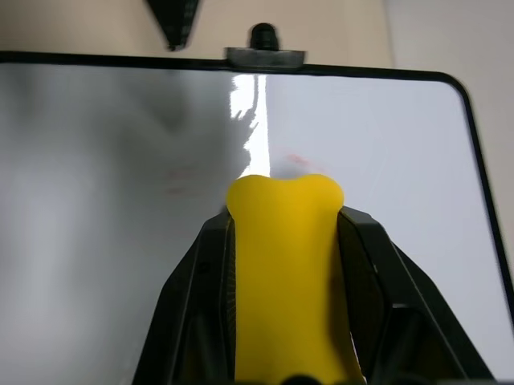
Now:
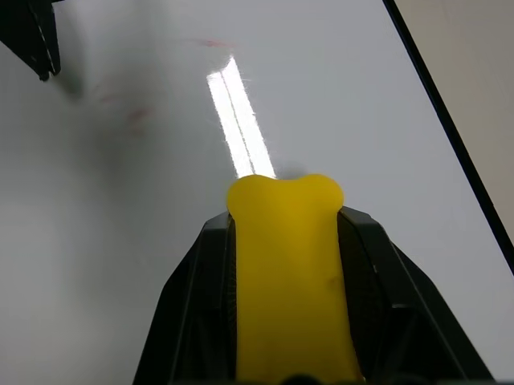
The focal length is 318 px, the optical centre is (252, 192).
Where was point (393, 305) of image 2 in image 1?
on the gripper
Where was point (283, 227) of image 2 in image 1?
moved
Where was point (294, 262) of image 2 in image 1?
moved
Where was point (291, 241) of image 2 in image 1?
moved
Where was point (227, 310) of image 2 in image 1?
on the gripper
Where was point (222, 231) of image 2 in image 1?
on the gripper
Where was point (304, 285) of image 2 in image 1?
moved
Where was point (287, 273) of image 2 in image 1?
moved
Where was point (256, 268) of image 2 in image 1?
moved
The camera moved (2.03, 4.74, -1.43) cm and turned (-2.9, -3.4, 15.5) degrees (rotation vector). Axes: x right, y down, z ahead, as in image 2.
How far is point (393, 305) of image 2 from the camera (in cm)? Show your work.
Match in image 1: it moves with the camera, so can't triangulate
Estimated depth ~ 6.0 cm
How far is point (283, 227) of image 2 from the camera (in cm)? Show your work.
Match in image 1: it moved, so can't triangulate
Estimated depth ~ 8.8 cm
